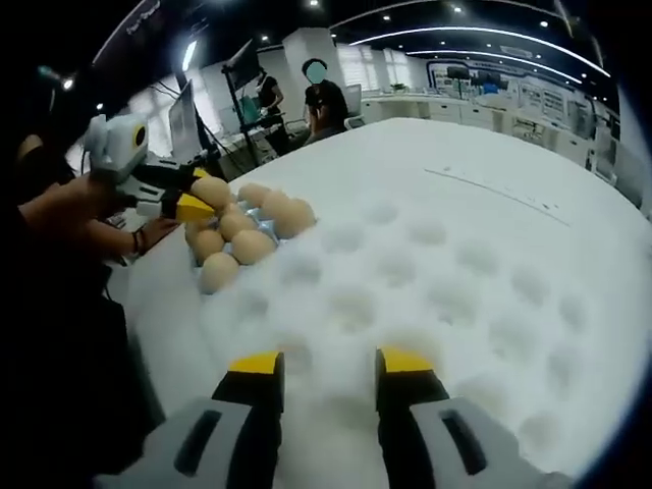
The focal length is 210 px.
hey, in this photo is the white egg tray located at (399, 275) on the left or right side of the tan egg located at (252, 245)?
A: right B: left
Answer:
A
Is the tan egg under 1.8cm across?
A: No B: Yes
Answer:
A
